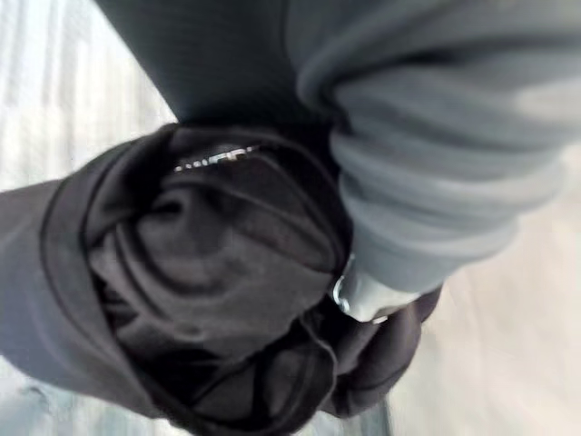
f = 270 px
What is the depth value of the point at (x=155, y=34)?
Around 6.6 centimetres.
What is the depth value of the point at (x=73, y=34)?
Around 51.1 centimetres.
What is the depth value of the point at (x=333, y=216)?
Around 9.3 centimetres.
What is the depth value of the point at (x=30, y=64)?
Around 47.7 centimetres.
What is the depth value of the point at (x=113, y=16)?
Around 6.5 centimetres.
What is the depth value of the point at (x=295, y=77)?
Around 7.3 centimetres.
